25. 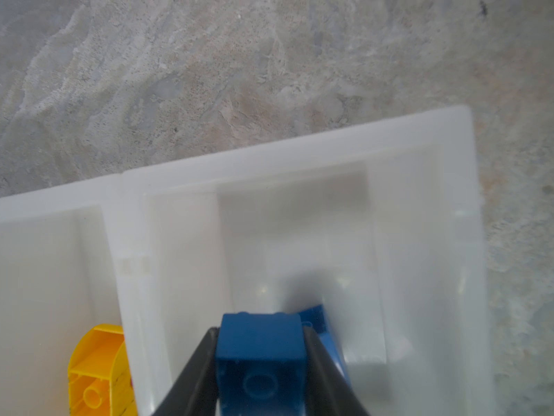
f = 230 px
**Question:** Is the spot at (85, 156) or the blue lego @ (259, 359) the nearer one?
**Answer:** blue lego @ (259, 359)

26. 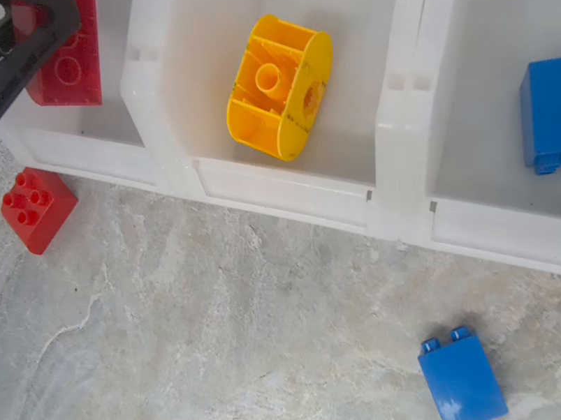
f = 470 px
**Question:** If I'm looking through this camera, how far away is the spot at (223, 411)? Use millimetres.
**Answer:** 283

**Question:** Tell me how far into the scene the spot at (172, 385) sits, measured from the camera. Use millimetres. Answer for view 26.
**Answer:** 300

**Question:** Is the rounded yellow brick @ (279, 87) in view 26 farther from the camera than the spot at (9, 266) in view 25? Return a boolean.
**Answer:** True

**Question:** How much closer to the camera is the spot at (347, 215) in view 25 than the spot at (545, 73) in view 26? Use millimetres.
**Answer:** 41

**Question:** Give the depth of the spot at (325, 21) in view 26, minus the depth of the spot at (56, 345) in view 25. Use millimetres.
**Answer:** 124

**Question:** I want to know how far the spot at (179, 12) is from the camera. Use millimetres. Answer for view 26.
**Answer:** 227

